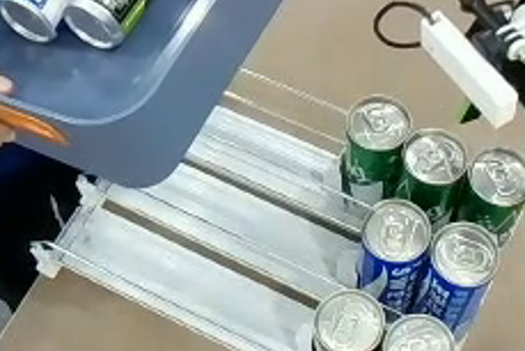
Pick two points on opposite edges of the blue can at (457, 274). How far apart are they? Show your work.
Physical size ≈ 4.5 cm
Edges: (431, 263), (487, 288)
Apparent size = √((487 - 431)² + (288 - 263)²) = 61 px
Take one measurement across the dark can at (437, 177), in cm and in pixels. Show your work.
Physical size ≈ 4.5 cm
Edges: (403, 166), (459, 185)
Apparent size = √((459 - 403)² + (185 - 166)²) = 59 px
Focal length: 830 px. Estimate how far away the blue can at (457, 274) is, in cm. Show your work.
Depth = focal length · physical size / apparent size = 830 · 4.5 / 61 = 61.2 cm
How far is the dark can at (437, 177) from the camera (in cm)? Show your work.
Depth = focal length · physical size / apparent size = 830 · 4.5 / 59 = 63.3 cm
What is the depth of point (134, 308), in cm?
73.8
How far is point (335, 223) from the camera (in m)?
0.753
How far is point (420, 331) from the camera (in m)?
0.581
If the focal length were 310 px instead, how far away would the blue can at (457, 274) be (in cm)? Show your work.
Depth = focal length · physical size / apparent size = 310 · 4.5 / 61 = 22.9 cm
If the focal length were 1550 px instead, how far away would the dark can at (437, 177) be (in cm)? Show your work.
Depth = focal length · physical size / apparent size = 1550 · 4.5 / 59 = 118.2 cm
